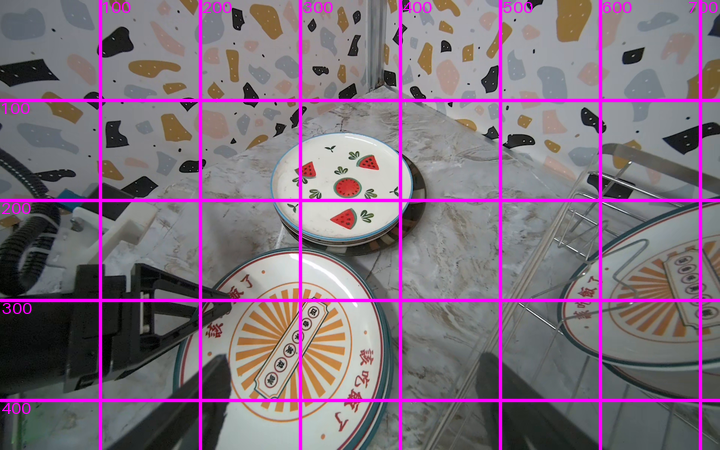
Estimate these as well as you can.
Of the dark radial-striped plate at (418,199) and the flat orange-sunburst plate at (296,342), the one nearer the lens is the flat orange-sunburst plate.
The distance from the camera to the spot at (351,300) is 280mm.
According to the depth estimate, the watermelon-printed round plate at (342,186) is 375mm from the camera.
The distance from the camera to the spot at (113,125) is 407mm.
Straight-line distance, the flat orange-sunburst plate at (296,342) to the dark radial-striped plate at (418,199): 236mm.
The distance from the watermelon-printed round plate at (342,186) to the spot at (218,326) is 226mm.
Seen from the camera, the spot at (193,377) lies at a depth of 81mm.
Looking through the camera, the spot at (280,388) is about 244mm away.
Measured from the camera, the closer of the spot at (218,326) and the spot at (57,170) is the spot at (218,326).
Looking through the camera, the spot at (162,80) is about 416mm away.
